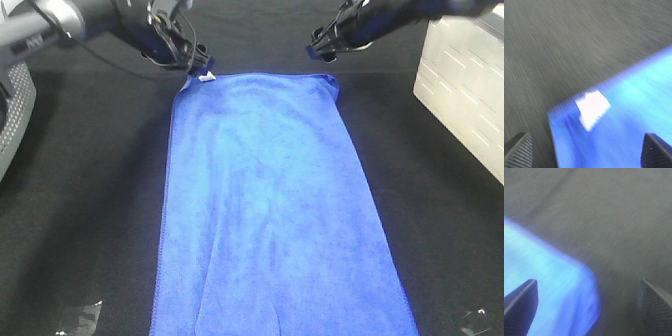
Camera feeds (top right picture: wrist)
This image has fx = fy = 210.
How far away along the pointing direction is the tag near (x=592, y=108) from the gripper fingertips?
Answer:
3.1 in
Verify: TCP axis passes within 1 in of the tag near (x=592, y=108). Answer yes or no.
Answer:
yes
